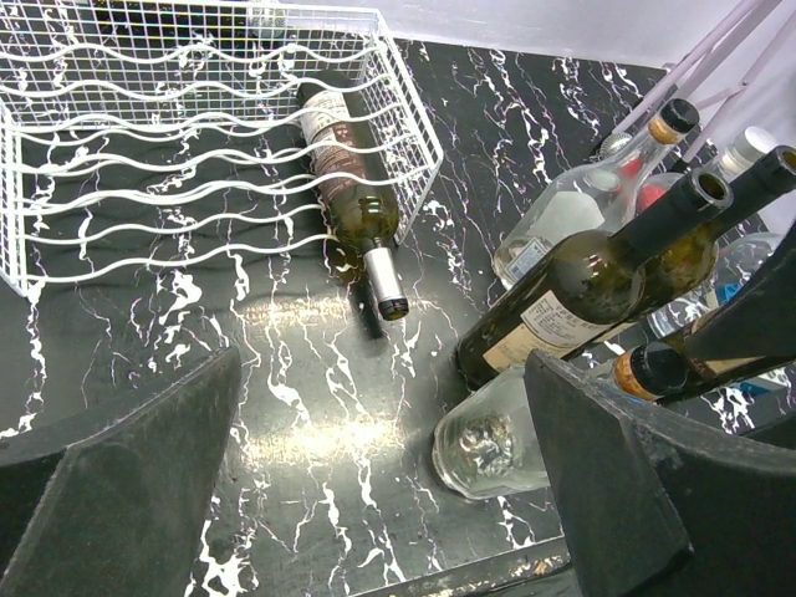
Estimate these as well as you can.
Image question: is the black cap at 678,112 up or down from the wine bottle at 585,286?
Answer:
Up
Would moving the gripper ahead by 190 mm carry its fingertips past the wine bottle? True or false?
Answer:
True
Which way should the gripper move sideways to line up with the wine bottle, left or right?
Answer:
Right
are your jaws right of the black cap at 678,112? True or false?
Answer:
False
